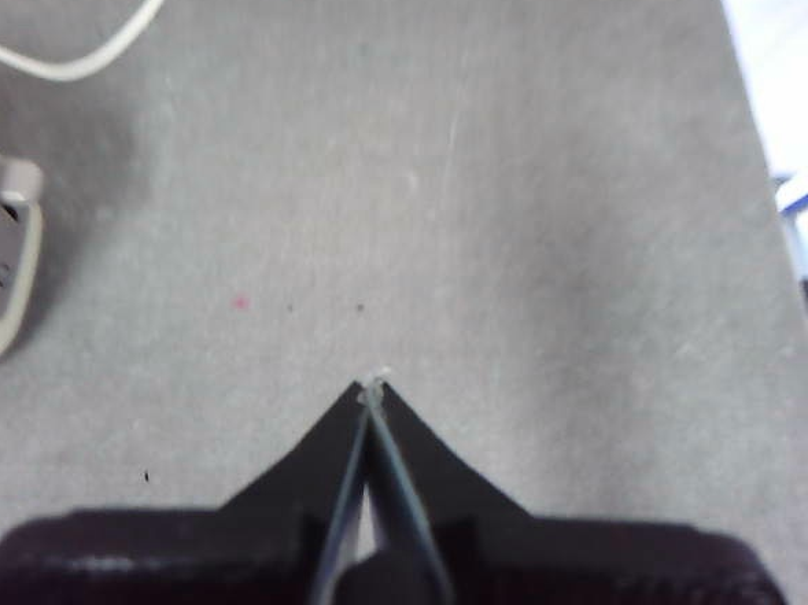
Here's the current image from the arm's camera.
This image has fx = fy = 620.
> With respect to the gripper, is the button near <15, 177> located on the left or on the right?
Left.
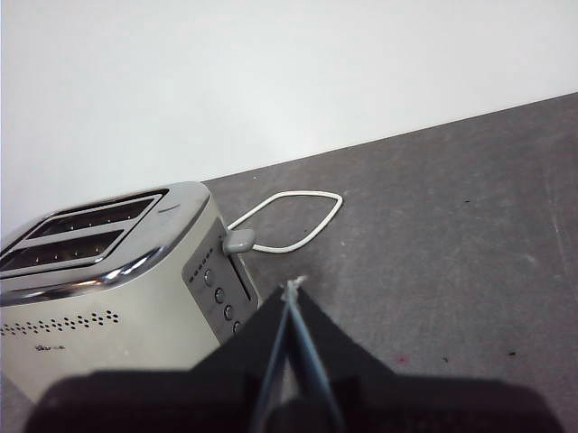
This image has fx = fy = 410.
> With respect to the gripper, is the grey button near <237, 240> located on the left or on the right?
Left.
